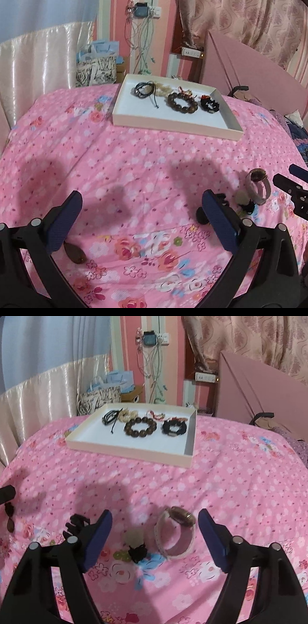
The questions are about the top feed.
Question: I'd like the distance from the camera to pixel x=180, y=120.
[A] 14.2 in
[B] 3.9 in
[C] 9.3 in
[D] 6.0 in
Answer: A

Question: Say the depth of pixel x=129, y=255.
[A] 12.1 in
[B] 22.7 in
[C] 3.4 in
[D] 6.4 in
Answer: D

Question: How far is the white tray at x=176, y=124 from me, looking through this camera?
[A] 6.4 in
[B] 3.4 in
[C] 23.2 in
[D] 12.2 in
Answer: D

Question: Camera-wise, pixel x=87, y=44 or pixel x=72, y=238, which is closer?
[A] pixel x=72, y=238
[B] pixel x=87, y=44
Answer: A

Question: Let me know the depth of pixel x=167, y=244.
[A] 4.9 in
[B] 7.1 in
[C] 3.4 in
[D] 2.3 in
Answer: B

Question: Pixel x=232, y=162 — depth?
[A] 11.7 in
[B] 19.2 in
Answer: A

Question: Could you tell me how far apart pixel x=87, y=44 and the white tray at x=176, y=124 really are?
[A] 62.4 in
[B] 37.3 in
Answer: B

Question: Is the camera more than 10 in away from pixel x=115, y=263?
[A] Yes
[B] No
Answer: B

